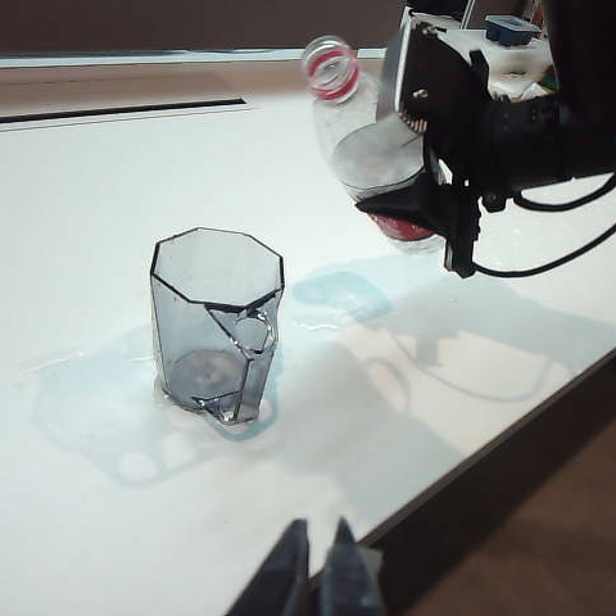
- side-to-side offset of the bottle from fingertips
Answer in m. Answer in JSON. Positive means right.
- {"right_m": 0.004}
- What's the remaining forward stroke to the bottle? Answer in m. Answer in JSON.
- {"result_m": 0.301}
